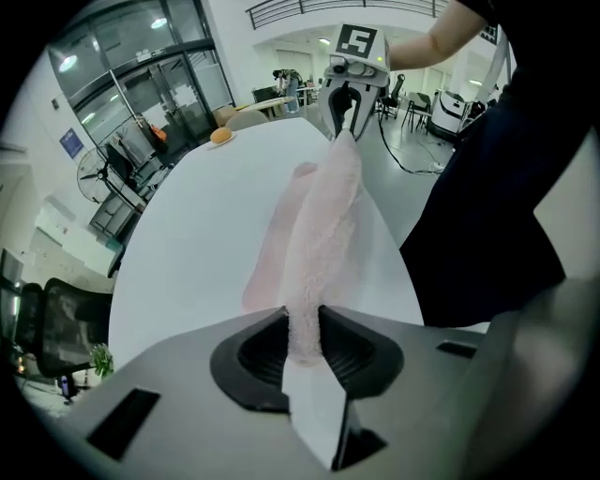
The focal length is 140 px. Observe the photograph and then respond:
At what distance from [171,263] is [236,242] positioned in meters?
0.155

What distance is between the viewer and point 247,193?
28.4cm

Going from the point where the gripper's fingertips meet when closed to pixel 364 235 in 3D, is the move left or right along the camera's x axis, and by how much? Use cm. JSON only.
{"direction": "right", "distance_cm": 8.8}

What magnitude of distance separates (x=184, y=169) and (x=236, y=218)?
468 millimetres

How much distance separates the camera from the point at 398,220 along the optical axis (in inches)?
43.93

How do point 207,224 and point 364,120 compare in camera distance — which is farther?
point 207,224

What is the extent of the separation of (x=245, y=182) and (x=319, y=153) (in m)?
0.203

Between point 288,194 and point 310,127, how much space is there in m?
0.392

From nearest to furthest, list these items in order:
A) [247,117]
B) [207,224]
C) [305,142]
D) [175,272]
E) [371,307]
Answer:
[371,307]
[175,272]
[207,224]
[305,142]
[247,117]

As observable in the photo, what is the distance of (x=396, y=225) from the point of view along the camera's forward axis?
109.5 centimetres

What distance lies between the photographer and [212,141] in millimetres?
467

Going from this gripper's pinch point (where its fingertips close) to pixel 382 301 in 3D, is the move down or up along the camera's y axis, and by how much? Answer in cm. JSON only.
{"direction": "down", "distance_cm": 2.5}

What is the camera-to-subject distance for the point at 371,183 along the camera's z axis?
4.520ft

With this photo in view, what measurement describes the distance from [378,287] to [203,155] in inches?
28.29

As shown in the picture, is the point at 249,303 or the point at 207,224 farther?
the point at 207,224

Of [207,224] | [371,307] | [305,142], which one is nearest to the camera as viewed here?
[371,307]

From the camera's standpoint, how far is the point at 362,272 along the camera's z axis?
0.574 feet

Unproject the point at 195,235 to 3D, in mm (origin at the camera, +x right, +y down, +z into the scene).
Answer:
(-210, -6, 245)

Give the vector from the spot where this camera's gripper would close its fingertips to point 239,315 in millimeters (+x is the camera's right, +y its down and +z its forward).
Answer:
(-88, 48, 54)

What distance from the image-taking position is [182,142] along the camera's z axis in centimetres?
227.2

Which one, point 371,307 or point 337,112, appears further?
point 337,112

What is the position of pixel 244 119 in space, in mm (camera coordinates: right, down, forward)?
(-336, -716, 663)

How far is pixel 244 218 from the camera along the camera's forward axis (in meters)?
0.248

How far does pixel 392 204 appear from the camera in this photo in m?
1.209

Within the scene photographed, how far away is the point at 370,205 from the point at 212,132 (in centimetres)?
444.9

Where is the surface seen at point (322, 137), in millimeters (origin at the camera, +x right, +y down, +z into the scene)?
(71, -320, 385)

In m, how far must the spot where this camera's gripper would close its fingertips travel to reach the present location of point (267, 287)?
0.087
